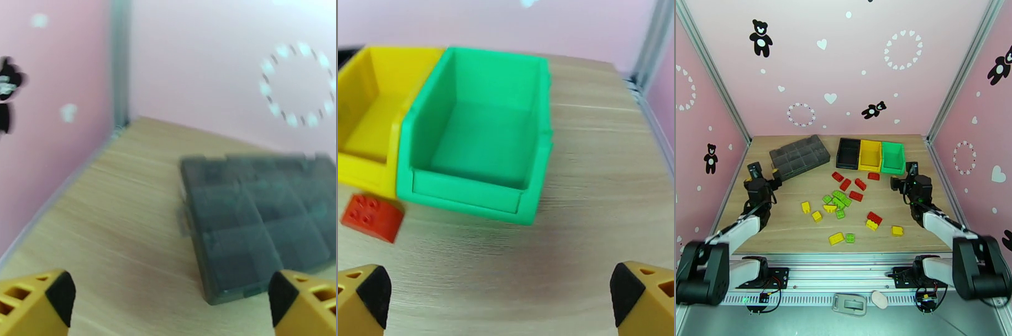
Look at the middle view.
Query: How long is a straight line from the fingertips to the red brick at (372, 216)?
Result: 6.7 inches
Query: How long is a straight line from the fingertips to the green bin at (480, 137)?
Result: 8.9 inches
Query: How long is a straight line from the fingertips to the yellow bin at (362, 118)?
Result: 11.9 inches
